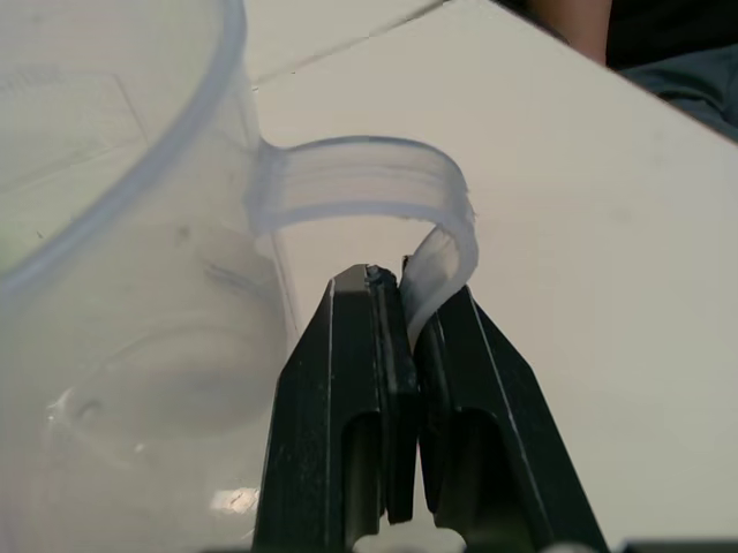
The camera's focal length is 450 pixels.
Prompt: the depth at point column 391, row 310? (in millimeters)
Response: 70 millimeters

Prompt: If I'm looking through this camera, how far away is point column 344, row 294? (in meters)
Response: 0.07 meters

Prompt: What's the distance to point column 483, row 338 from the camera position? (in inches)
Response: 3 inches

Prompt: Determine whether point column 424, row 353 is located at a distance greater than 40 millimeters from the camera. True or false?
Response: true

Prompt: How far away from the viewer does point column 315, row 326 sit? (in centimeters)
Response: 7 centimeters

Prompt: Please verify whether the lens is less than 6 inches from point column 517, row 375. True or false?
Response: true

